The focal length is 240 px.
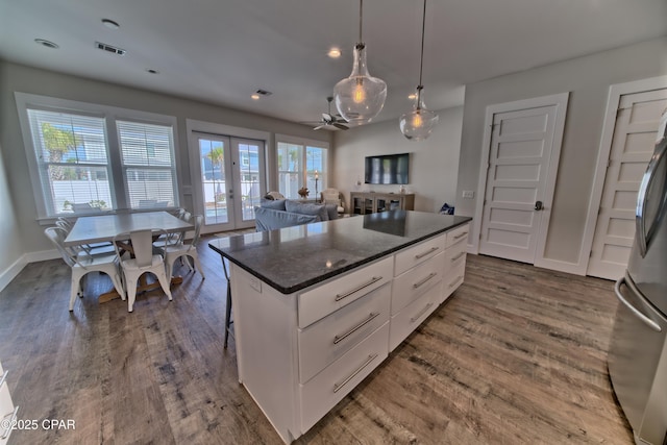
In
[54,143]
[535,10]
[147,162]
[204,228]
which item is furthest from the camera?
[204,228]

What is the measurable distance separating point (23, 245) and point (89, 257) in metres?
2.27

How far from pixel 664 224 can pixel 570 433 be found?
44.0 inches

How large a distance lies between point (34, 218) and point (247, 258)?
465 centimetres

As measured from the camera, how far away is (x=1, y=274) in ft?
9.14

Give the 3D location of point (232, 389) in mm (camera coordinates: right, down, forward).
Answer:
(-619, 1027, 1468)

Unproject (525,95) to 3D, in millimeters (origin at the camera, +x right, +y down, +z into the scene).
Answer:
(2704, -1788, 3352)

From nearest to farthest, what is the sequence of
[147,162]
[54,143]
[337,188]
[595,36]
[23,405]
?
[23,405]
[595,36]
[54,143]
[147,162]
[337,188]

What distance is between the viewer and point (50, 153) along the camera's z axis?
3.58 meters

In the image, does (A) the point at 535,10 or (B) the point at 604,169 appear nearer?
(A) the point at 535,10

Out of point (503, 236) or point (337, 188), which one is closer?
point (503, 236)

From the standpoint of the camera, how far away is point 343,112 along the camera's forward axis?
1.86 meters

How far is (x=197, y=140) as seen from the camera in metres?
4.97

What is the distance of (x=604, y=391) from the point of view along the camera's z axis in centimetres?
146

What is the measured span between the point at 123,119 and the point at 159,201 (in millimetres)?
1470

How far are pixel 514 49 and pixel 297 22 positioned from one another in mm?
2518

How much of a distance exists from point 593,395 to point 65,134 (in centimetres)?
654

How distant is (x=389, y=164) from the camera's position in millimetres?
6332

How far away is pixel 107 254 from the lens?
258 centimetres

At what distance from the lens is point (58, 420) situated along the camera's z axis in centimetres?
127

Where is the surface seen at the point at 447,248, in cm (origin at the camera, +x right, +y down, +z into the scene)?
(103, 24, 215)

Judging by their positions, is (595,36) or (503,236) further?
(503,236)

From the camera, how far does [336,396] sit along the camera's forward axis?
122 centimetres
